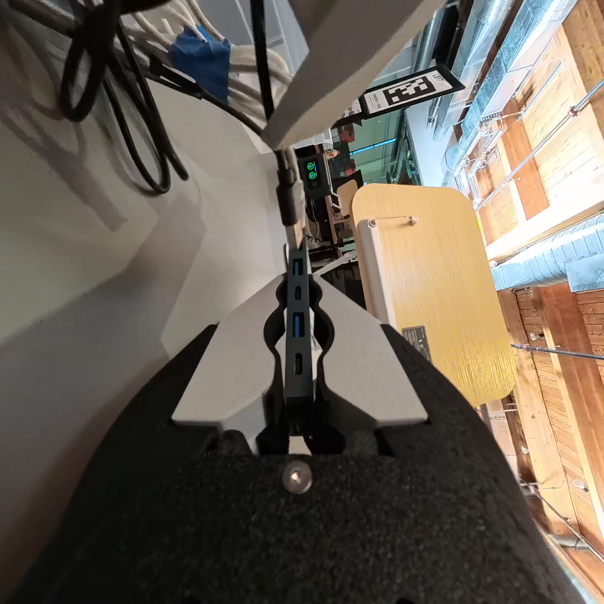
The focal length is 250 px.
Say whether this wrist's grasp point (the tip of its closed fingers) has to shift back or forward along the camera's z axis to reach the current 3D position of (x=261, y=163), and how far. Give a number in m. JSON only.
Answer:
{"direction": "forward", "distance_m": 0.212}

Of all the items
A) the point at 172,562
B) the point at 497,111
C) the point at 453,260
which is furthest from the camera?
the point at 497,111

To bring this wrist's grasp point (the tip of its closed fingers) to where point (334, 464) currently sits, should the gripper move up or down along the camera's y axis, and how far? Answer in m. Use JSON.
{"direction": "down", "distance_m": 0.048}

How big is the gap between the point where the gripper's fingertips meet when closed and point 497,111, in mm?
4951

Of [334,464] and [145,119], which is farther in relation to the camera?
[145,119]

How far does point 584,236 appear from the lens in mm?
2042

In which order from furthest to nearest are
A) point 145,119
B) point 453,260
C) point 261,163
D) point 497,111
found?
point 497,111 → point 453,260 → point 261,163 → point 145,119

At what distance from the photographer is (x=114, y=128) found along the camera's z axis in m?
0.122

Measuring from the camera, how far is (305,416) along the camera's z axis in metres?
0.089

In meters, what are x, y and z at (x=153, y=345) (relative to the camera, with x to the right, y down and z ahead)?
(-0.070, 0.021, 0.120)

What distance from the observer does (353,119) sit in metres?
0.951

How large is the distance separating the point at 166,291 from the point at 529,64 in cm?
451.8

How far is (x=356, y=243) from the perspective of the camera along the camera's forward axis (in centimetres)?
36.1

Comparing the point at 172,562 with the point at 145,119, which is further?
the point at 145,119

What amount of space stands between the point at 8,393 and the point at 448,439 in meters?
0.116

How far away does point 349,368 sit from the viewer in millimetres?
78

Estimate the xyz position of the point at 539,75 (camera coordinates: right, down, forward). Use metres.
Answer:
(2.976, -2.831, 3.173)

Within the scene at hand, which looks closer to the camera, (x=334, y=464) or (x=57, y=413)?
(x=334, y=464)

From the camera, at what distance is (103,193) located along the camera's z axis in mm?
110

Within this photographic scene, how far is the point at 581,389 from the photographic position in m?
3.182

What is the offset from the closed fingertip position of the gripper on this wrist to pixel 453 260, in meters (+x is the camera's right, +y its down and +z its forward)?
(0.239, -0.050, 0.246)

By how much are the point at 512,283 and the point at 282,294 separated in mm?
3927

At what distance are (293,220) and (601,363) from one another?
4773mm

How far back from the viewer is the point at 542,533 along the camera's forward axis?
4.016 m

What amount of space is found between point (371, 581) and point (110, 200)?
0.489ft

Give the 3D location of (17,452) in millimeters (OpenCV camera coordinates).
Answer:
(-78, 41, 69)

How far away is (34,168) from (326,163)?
50.0cm
